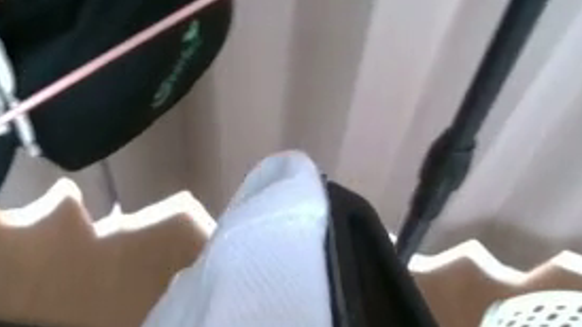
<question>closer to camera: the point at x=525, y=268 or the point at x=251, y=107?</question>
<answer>The point at x=251, y=107.</answer>
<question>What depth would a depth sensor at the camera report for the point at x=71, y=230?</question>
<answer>1.383 m.</answer>
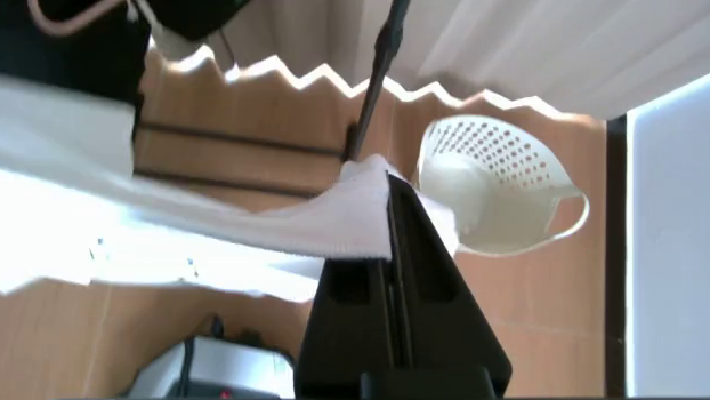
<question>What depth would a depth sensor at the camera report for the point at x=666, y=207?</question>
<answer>1.169 m.</answer>
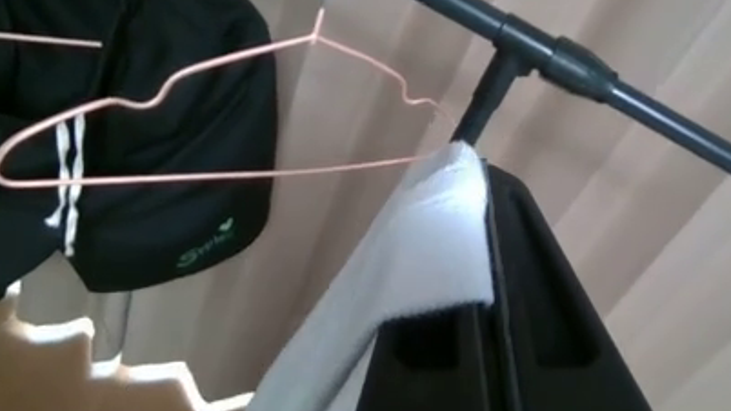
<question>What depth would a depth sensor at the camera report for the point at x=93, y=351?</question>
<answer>1.421 m.</answer>
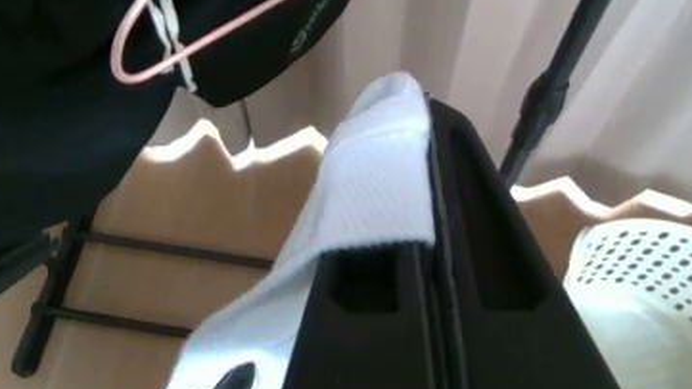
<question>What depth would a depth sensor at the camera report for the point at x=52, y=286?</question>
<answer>1.284 m.</answer>
